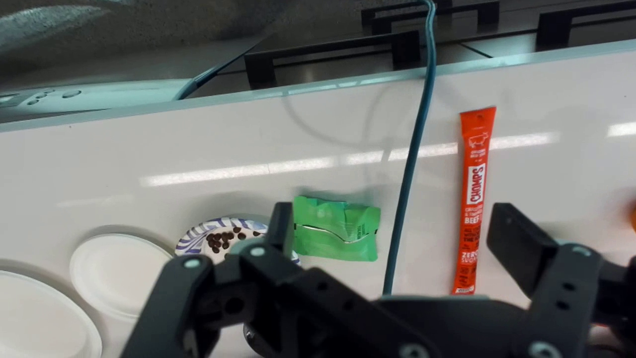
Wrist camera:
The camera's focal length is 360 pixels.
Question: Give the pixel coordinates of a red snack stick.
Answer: (x=474, y=199)

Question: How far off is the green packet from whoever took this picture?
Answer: 39.9 cm

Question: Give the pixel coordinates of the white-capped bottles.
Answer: not visible

